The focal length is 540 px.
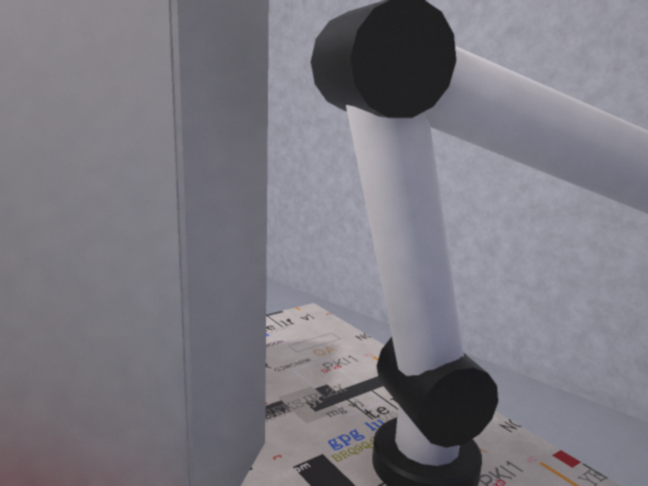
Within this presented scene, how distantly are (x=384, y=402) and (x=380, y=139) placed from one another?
464 mm

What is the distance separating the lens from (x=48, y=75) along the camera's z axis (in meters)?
0.422

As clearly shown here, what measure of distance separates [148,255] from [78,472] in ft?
0.868

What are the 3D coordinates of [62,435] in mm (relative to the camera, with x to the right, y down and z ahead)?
(-265, 195, 528)

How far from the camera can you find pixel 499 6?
238.4 cm

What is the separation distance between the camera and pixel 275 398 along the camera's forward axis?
813mm

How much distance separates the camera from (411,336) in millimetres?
586

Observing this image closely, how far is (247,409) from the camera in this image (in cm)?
62.8

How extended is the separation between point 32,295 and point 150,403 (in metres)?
0.151

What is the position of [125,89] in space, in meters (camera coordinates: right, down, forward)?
(-0.154, -0.120, 0.408)

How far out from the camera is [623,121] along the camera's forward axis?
555 mm

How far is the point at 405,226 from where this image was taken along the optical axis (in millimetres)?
535

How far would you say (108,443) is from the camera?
0.514 metres

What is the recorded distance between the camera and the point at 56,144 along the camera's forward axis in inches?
17.21

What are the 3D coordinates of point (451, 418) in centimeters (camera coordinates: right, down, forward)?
(14.1, 19.5, 60.2)

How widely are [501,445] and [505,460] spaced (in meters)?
0.030
